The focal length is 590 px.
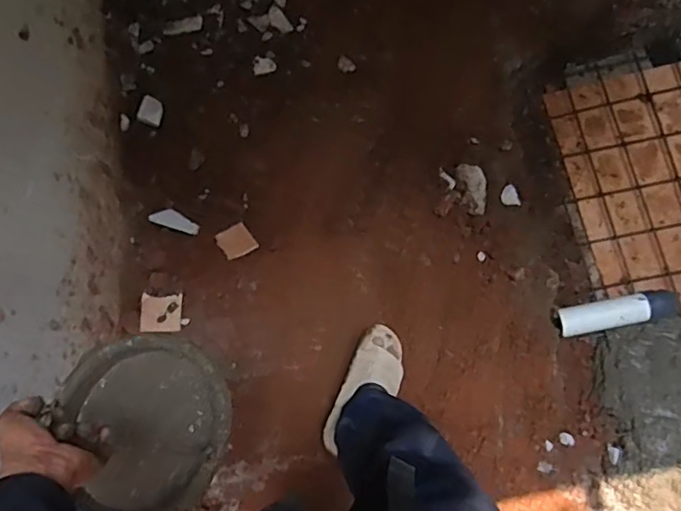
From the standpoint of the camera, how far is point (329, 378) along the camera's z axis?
54.62 inches

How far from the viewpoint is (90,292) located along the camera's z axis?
1.294 meters

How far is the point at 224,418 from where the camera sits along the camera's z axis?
31.96 inches

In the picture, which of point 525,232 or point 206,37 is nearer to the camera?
point 206,37

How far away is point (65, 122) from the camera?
1353 mm

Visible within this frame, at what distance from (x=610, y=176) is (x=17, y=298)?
6.062 feet

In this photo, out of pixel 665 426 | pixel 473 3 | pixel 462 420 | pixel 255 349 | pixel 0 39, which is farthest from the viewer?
pixel 473 3

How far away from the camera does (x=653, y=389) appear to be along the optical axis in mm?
1826

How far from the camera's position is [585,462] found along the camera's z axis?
5.779ft

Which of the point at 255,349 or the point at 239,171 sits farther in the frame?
the point at 239,171

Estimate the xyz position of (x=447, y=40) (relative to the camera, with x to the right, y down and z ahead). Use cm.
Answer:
(33.8, -67.8, 183.9)

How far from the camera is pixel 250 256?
1.511 metres

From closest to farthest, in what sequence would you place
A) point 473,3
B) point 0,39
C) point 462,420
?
point 0,39 < point 462,420 < point 473,3

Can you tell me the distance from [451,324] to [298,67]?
2.845ft

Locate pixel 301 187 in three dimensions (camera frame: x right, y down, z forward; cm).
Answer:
(-10.6, -18.7, 163.0)

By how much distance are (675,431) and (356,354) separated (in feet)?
3.795

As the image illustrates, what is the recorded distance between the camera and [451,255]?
1.646 m

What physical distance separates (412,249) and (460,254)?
0.171 meters

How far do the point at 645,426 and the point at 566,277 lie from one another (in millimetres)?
533

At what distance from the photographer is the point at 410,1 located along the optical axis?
1874mm

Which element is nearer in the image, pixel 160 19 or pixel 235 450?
pixel 235 450

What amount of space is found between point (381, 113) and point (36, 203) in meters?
0.931

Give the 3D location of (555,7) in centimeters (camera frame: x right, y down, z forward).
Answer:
(76.0, -87.3, 203.6)
